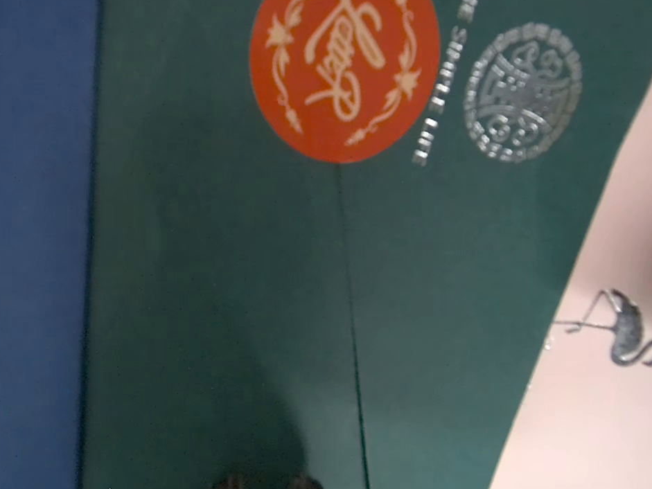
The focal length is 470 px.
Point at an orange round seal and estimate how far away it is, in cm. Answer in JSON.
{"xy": [344, 39], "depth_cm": 7.5}
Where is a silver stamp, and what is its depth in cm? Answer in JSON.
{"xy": [524, 85], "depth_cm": 8.1}
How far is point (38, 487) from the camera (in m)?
0.085
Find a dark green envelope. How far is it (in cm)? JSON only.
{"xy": [257, 249], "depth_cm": 8.1}
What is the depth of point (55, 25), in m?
0.068
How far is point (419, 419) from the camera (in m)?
0.095
